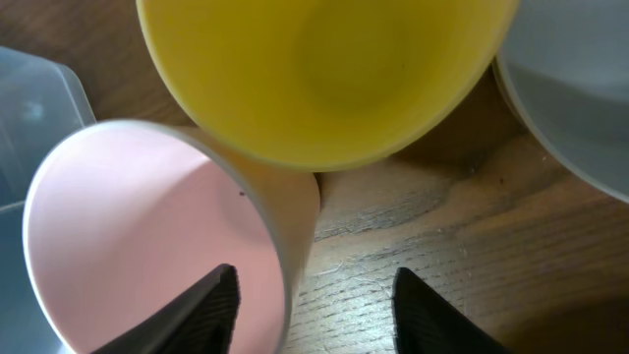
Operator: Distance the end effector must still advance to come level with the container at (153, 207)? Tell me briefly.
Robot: 36 millimeters ahead.
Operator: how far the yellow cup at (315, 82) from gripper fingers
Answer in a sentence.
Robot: The gap is 89 millimeters.
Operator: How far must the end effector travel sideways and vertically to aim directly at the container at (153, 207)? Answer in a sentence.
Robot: Adjust 62 millimeters left and 8 millimeters up.
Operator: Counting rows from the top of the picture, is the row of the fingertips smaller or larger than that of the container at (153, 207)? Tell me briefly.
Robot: The row number is larger for the fingertips.
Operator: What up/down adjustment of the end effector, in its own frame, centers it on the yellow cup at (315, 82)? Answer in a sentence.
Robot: It's 50 millimeters up in the gripper's frame.
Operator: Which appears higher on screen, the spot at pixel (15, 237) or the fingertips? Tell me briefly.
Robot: The spot at pixel (15, 237) is higher in the image.
